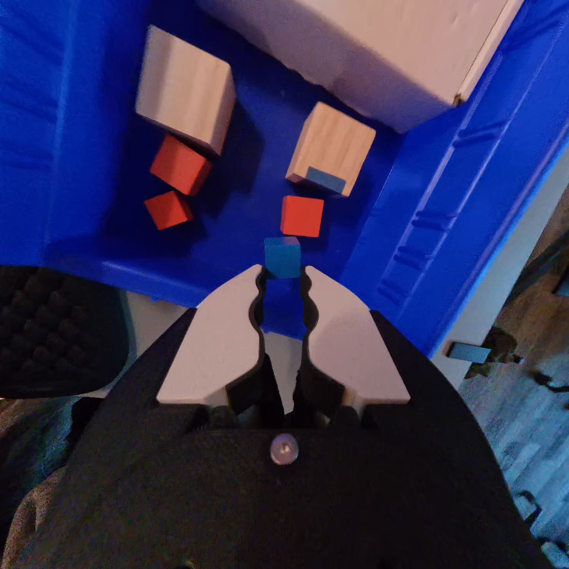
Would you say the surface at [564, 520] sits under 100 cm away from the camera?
No.
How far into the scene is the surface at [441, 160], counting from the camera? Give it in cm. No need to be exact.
14 cm.
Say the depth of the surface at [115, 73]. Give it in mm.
133 mm.
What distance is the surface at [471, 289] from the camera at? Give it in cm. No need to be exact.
11 cm.
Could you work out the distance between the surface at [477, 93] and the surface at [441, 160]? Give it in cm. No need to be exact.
3 cm.
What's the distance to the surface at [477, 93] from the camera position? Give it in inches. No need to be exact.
5 in.
